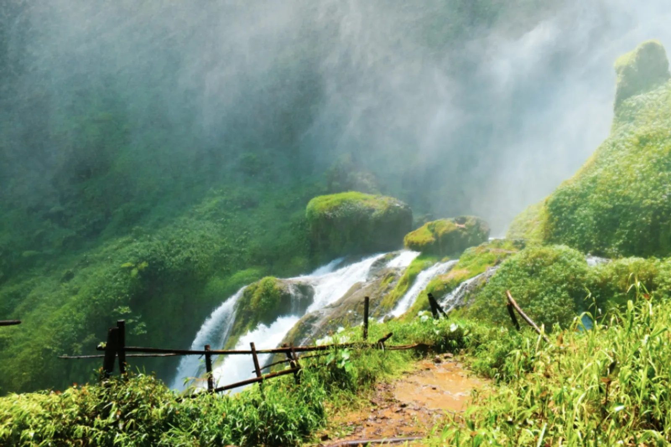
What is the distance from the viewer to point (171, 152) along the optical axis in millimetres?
32094

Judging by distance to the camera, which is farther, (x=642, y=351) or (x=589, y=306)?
(x=589, y=306)

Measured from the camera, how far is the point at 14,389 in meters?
17.2

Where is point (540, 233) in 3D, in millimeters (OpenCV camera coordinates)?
(5661, 290, 11055)

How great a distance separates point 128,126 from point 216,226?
47.5 ft

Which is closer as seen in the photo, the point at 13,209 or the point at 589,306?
the point at 589,306

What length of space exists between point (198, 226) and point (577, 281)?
859 inches

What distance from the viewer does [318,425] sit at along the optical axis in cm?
407

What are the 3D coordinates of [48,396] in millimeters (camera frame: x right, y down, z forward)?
(-2431, 1467, 3389)

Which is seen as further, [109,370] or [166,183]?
[166,183]

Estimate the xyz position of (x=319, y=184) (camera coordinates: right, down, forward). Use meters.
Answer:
(-1.16, -2.87, 29.48)

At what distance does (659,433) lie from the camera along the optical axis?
7.37 ft

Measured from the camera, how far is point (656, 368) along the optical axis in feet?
8.68

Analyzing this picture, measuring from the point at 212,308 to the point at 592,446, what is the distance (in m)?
20.7

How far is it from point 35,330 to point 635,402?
920 inches

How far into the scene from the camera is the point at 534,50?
27375 mm

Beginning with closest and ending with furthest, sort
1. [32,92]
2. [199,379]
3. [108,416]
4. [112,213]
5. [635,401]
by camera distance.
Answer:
[635,401] → [108,416] → [199,379] → [112,213] → [32,92]

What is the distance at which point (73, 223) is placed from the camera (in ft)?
88.9

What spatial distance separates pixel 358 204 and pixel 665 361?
62.7 ft

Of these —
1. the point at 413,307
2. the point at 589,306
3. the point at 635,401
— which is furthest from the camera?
the point at 413,307

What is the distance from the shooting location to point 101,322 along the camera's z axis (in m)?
19.1

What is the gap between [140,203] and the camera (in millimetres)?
28219

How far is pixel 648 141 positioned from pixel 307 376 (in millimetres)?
10692
